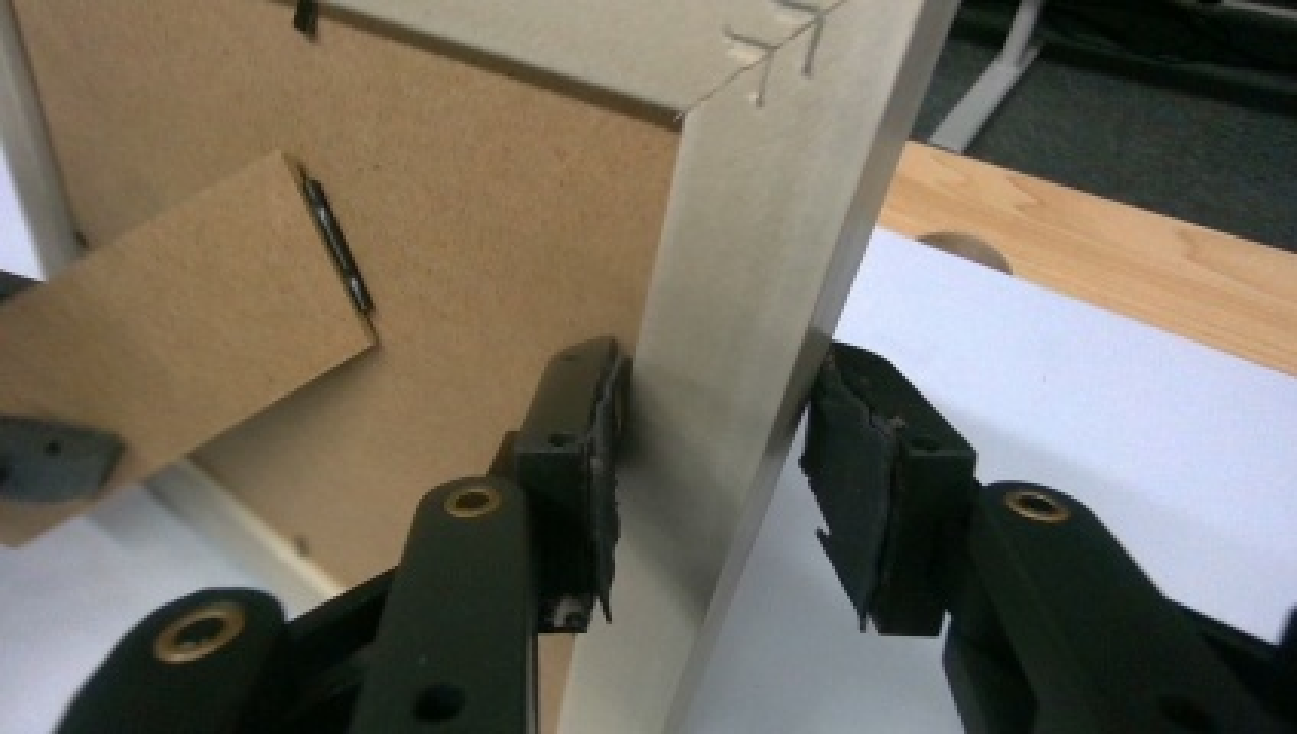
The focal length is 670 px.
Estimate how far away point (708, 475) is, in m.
0.093
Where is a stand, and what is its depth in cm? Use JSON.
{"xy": [166, 353], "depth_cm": 16.5}
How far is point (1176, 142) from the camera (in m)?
1.307
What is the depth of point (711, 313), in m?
0.087
